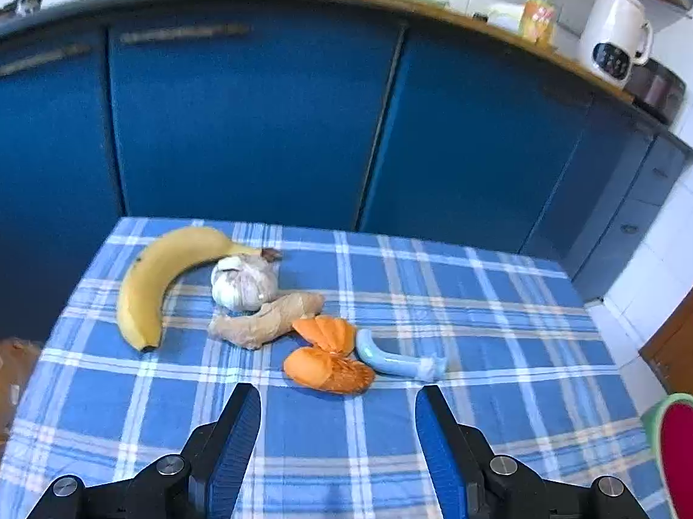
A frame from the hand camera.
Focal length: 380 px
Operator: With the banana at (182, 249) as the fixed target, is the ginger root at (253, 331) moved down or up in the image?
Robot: up
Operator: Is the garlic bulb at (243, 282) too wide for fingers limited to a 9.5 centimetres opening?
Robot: No
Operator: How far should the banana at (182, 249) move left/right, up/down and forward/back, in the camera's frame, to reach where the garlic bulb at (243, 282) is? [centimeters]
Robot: right 6.2, then down 3.0, then back 2.0
